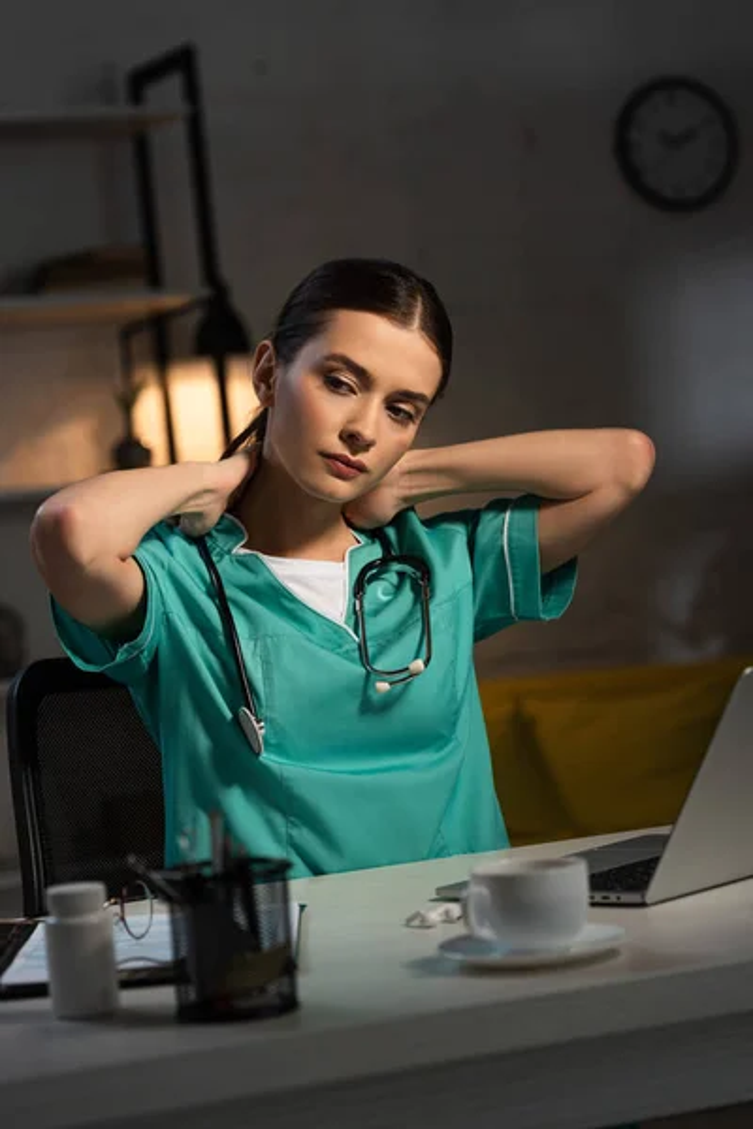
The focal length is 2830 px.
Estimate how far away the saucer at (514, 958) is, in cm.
206.1
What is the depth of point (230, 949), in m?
1.98
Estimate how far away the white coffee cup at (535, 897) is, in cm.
205.7
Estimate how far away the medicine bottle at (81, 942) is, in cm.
202.8
